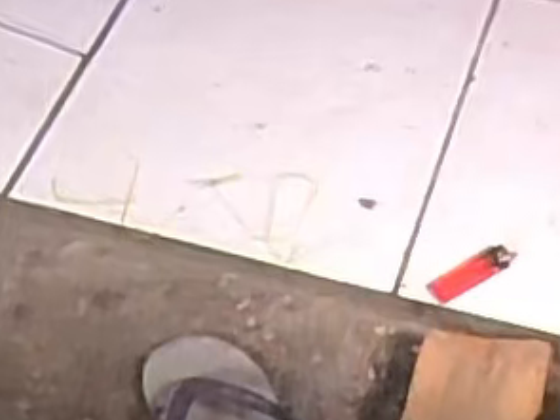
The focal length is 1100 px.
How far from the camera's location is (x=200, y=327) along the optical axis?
3.387 feet

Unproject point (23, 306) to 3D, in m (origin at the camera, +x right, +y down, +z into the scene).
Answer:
(-0.231, 0.087, 1.042)

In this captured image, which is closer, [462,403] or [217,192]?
[462,403]

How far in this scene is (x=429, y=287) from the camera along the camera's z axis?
97.9 centimetres

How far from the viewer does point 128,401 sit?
1005mm

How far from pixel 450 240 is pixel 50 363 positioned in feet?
1.24

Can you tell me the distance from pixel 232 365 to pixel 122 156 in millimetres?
230

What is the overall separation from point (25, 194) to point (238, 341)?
0.808ft

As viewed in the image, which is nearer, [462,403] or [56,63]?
[462,403]

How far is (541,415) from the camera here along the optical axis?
91.8cm

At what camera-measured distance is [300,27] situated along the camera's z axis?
3.775ft

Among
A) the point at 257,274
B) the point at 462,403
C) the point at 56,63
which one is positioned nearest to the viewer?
the point at 462,403

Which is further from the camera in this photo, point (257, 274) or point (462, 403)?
point (257, 274)

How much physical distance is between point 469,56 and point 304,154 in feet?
0.67

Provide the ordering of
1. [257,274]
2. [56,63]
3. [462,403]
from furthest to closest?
1. [56,63]
2. [257,274]
3. [462,403]

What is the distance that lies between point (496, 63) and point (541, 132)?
9.4 cm

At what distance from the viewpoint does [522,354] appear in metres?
0.94

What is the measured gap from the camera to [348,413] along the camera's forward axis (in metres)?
0.97

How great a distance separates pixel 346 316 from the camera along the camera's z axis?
1.01 m

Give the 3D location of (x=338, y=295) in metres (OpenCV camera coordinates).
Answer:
(0.054, 0.078, 1.008)

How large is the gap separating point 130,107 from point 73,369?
0.874 feet

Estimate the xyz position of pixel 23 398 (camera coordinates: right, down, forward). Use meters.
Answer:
(-0.224, 0.165, 1.017)

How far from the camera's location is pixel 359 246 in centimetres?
101.5
